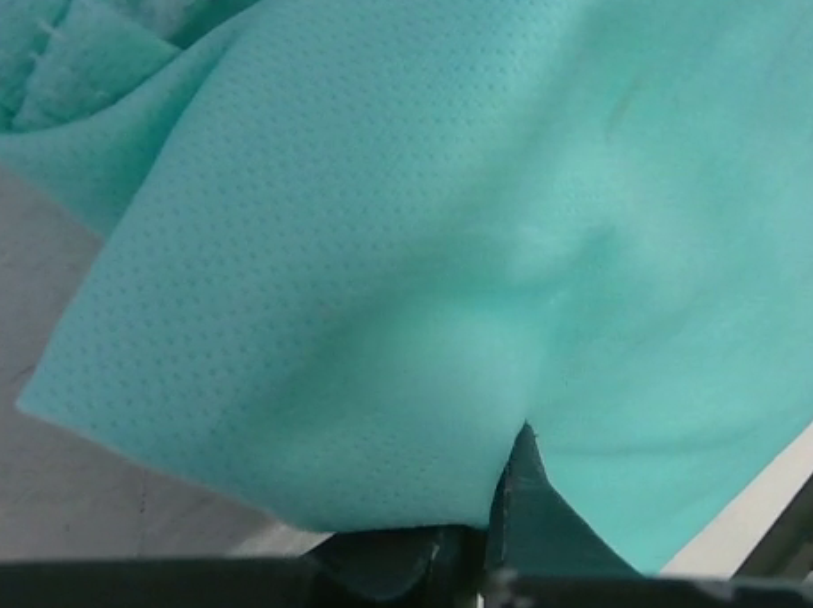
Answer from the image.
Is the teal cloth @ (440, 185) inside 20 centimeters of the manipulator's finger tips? yep
